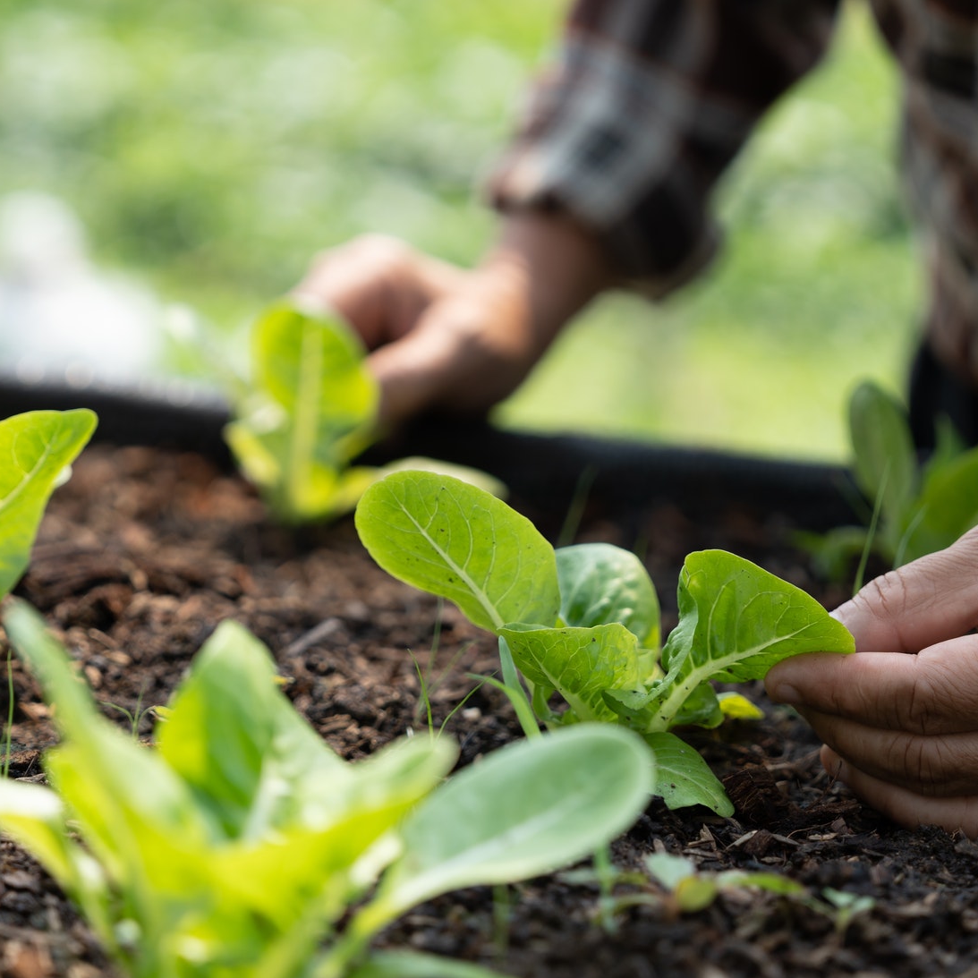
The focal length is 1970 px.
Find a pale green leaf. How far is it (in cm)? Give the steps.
Position in the image: (114, 787)
Endpoints: (11, 605), (182, 905)
Size in pixels = √((182 - 11)² + (905 - 605)²) = 345 px
Actual size ≈ 6.9 cm
Depth = focal length · actual size / size in pixels = 1970 · 6.9 / 345 = 39.4 cm
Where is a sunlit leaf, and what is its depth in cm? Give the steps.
Position in the image: (521, 814)
Endpoints: (370, 904), (646, 750)
Size in pixels = √((646 - 370)² + (904 - 750)²) = 316 px
Actual size ≈ 6.8 cm
Depth = focal length · actual size / size in pixels = 1970 · 6.8 / 316 = 42.4 cm
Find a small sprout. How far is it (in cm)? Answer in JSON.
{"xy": [272, 841], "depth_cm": 40.9}
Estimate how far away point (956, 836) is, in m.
0.529
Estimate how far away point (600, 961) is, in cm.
45.2
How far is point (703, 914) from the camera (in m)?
0.470
